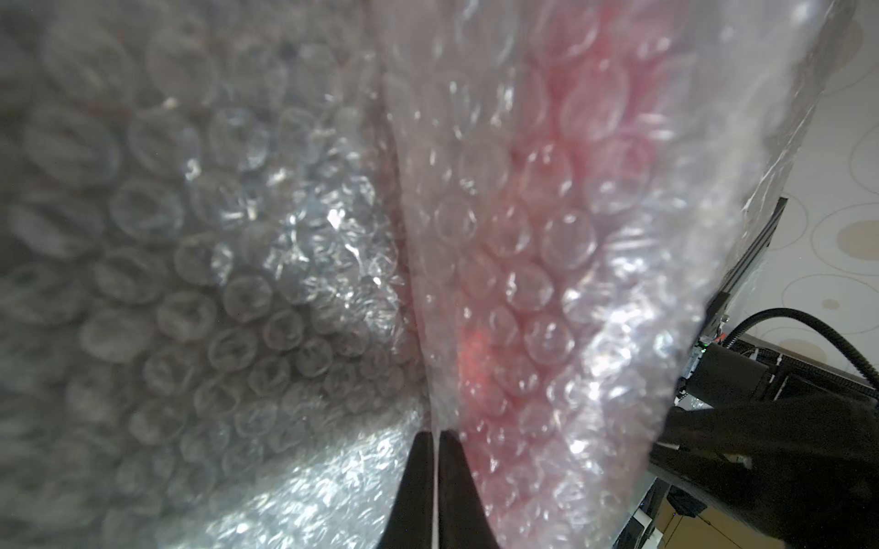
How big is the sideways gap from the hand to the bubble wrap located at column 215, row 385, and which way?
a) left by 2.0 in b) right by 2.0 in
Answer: a) left by 2.0 in
